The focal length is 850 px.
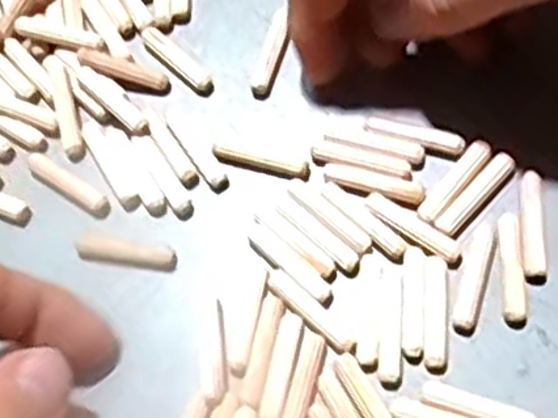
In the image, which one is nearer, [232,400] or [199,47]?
[232,400]

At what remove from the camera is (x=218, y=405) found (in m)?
0.227

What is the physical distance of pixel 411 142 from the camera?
24.7 cm

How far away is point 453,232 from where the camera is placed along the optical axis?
240mm

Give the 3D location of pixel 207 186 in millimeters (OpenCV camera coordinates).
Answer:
(-21, -7, 252)

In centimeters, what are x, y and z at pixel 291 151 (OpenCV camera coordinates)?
(0.4, -1.7, 25.1)

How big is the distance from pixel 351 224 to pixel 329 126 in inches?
1.26

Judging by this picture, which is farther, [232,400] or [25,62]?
[25,62]

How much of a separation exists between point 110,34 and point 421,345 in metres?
0.136

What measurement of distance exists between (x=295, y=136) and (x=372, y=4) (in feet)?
0.147

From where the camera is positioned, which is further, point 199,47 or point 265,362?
point 199,47

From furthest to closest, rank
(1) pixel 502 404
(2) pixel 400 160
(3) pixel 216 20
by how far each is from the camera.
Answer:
(3) pixel 216 20, (2) pixel 400 160, (1) pixel 502 404

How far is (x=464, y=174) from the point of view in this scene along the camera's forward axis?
0.244 metres

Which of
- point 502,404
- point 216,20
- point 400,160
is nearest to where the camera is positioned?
point 502,404

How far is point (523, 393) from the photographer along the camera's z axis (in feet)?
0.736

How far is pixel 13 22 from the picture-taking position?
26.8 cm

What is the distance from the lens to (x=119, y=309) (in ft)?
0.799

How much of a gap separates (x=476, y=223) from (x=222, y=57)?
94 millimetres

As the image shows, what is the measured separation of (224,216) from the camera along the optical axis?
0.248m

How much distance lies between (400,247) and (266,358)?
48 millimetres

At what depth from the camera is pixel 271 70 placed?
0.259m

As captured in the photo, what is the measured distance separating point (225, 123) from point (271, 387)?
0.080 meters

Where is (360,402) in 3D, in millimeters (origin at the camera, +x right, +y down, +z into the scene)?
(21, 50, 224)
